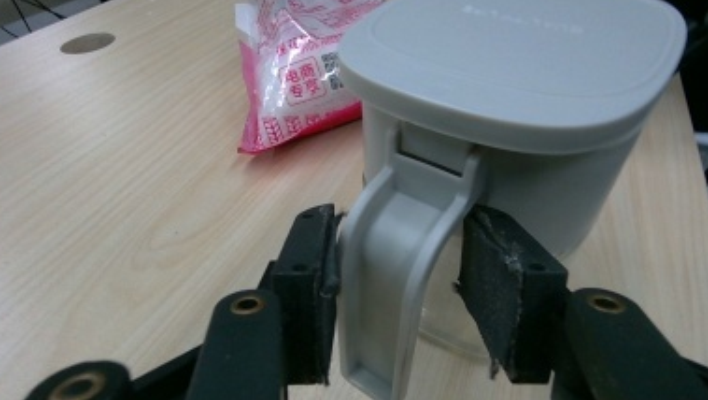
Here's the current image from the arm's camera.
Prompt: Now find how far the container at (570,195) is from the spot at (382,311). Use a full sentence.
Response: Measured in 3D, the distance from the spot at (382,311) to the container at (570,195) is 53mm.

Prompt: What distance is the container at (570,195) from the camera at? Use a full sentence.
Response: From the look of it, the container at (570,195) is 95mm from the camera.

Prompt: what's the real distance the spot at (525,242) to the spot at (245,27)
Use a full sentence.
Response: The distance separating the spot at (525,242) and the spot at (245,27) is roughly 267mm.

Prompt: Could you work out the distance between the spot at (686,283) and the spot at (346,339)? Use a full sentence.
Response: A string stretched from the spot at (686,283) to the spot at (346,339) would measure 170mm.

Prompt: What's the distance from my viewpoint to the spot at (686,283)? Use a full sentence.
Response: The camera sees the spot at (686,283) at a depth of 176mm.

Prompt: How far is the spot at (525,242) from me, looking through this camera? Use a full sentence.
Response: From where the picture was taken, the spot at (525,242) is about 81mm away.

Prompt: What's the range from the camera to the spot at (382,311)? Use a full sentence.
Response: The range from the camera to the spot at (382,311) is 94mm.

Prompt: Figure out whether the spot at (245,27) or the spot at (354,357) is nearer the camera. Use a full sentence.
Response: Looking at the spot at (354,357) and the spot at (245,27), what sits nearer the lens is the spot at (354,357).

